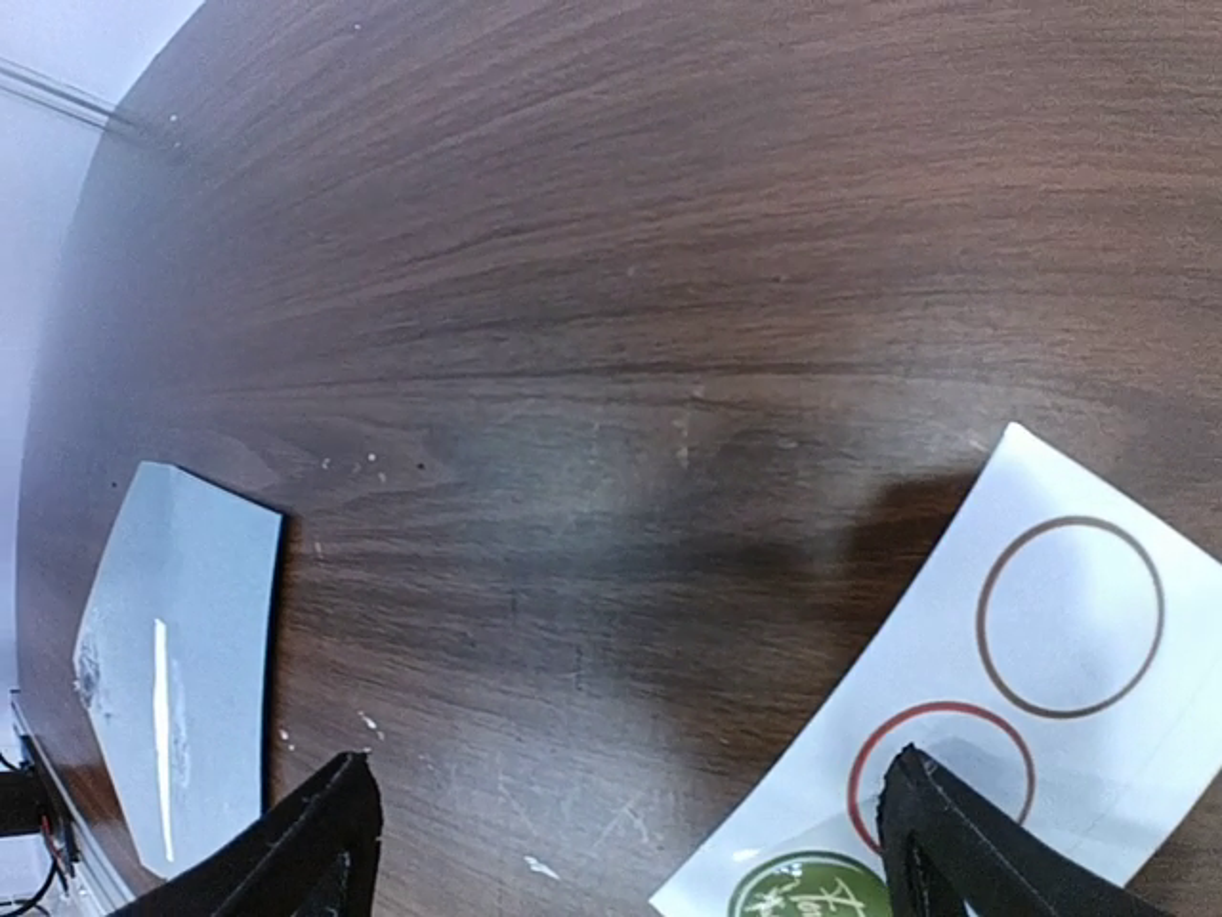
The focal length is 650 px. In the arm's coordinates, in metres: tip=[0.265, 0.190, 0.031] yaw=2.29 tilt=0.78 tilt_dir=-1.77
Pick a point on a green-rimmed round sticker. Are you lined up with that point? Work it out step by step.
Green-rimmed round sticker: at (799, 883)
Going straight down, the gripper lands at: (695, 763)
Gap right in the picture ≈ 0.021 m
Gap up in the picture ≈ -0.023 m
Picture right, in the arm's axes = (cos(yaw), sin(yaw)) = (cos(2.29), sin(2.29)) = (-0.659, 0.752)
Picture up, in the arm's axes = (-sin(yaw), cos(yaw)) = (-0.752, -0.659)
Move = gap right · picture right + gap up · picture up = 0.021 · (-0.659, 0.752) + (-0.023) · (-0.752, -0.659) = (0.003, 0.031) m
Target = tip + move = (0.265, 0.190) + (0.003, 0.031) = (0.268, 0.221) m
Distance to move = √(0.003² + 0.031²) = 0.031 m
Lined up (within 0.02 m)? 0.031 ≥ 0.02, so no
